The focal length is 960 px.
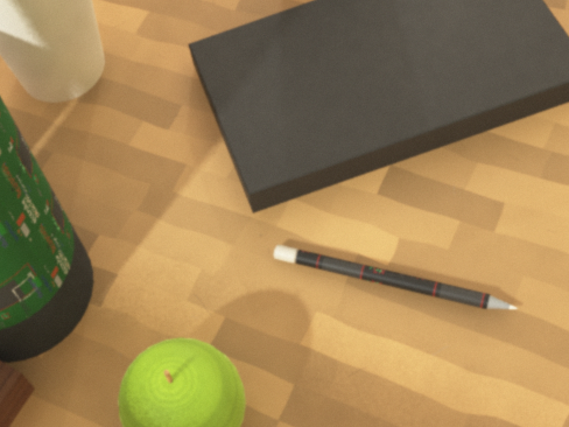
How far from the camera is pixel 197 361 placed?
17.37 inches

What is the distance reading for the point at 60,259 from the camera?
47.4 cm

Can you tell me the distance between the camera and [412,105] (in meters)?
0.543

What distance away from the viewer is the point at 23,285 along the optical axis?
0.454 meters

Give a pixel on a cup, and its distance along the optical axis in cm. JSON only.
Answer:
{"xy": [33, 8], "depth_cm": 51.4}

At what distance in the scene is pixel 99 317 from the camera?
20.33 inches

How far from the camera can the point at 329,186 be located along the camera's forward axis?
1.785ft

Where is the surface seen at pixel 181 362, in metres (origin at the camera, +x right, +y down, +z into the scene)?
(-0.047, 0.068, 0.440)

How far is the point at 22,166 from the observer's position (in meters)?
0.422

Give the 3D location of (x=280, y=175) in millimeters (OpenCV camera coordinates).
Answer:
(-2, -21, 527)

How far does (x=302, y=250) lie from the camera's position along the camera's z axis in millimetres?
519

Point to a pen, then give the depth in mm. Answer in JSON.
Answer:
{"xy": [390, 278], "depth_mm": 505}
